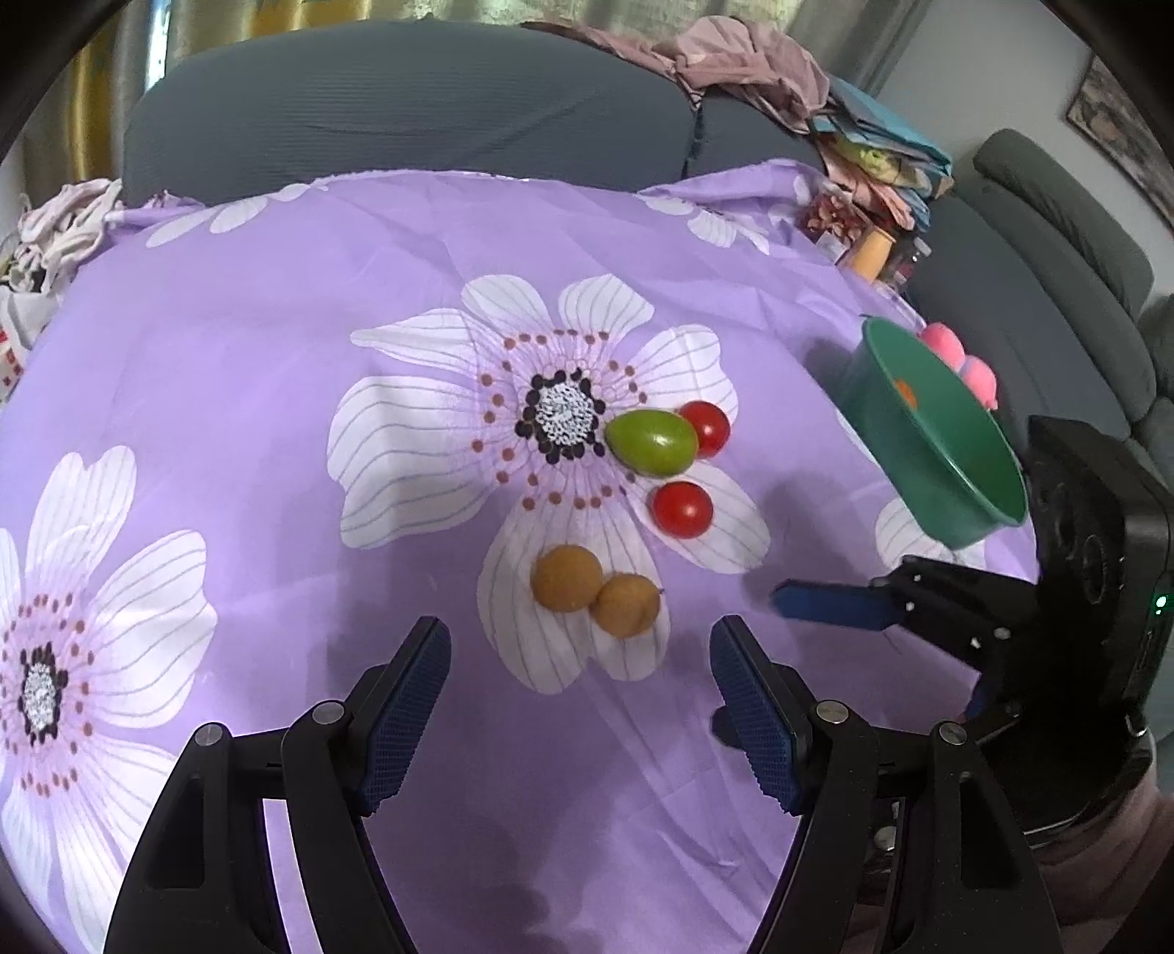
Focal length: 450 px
(1) Planning a pinch grasp: is the dark red tomato seen at (682, 508) narrower than the 6 cm finger gap? (Y/N)
Solution: Y
(2) how far away is the green bowl from the camera in this shot
[cm]
Solution: The green bowl sits about 20.8 cm away.
